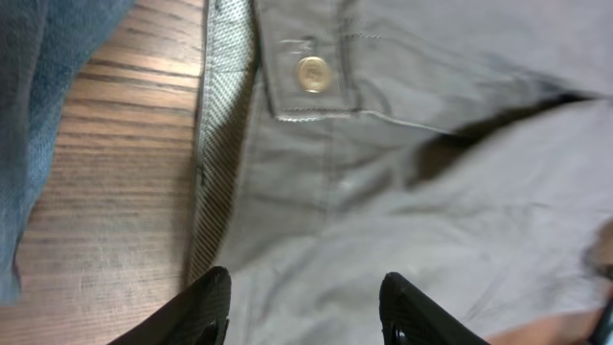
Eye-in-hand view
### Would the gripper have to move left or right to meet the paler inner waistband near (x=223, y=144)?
left

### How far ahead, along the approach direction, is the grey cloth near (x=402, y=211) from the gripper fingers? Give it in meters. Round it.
0.10 meters

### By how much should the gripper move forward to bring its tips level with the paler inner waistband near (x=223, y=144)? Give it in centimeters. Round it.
6 centimeters

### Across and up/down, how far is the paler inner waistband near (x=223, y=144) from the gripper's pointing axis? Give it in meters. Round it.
0.04 meters left, 0.02 meters up

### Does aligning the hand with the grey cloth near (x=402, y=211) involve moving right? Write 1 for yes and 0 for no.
1

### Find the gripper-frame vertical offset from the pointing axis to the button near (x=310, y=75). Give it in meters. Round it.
0.05 meters up

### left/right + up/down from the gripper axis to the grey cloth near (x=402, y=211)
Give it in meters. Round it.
0.06 meters right, 0.04 meters down

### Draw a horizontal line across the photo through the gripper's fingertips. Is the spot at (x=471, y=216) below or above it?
above

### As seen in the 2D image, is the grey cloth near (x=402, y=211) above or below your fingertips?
above

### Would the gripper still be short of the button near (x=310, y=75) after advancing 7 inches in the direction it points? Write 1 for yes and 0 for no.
0

